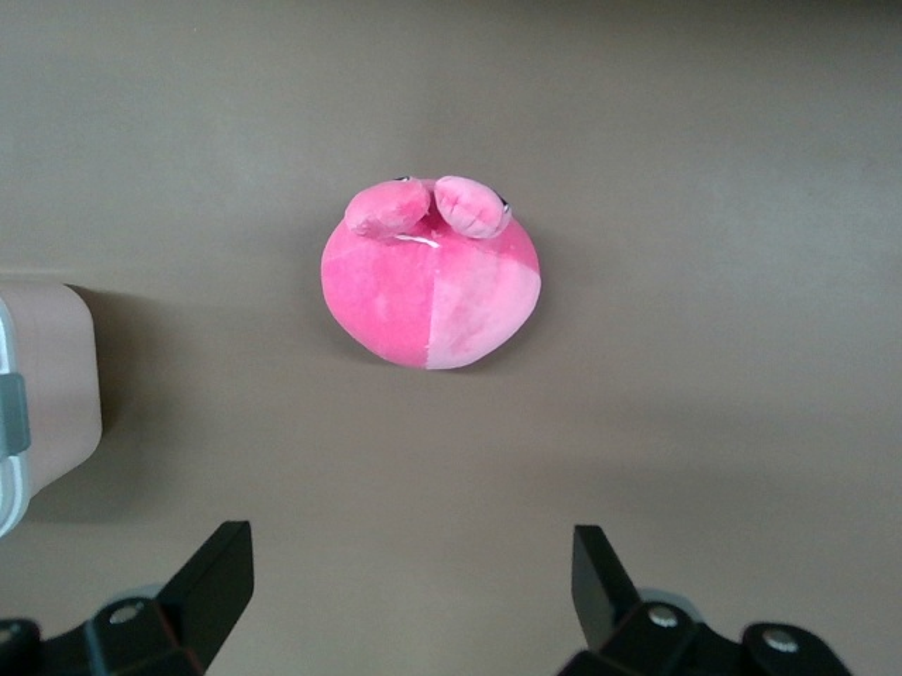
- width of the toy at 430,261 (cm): 18.0
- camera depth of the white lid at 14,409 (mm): 387
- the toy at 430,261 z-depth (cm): 40.8
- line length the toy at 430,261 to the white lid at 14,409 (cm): 31.7
